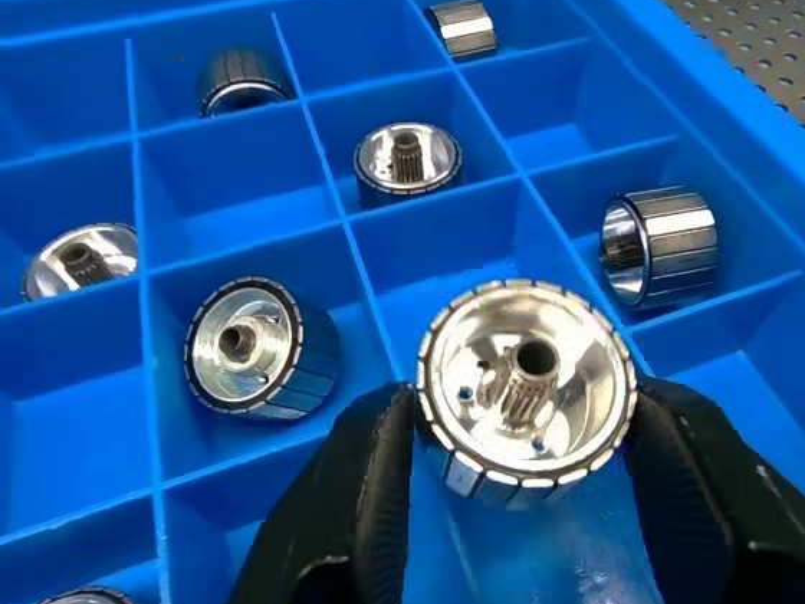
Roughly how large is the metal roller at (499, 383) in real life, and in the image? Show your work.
Real span ≈ 3.9 cm
Opposite edges: (417, 383), (636, 383)
Span in the image = 636 - 417 = 219 px
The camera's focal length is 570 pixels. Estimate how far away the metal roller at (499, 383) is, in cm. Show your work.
Depth = focal length × real span / span in the image = 570 × 3.9 / 219 = 10.2 cm
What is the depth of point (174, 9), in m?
0.190
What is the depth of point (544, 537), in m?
0.135
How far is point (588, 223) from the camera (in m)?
0.186
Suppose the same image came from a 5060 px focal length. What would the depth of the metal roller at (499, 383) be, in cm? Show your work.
Depth = focal length × real span / span in the image = 5060 × 3.9 / 219 = 90.1 cm
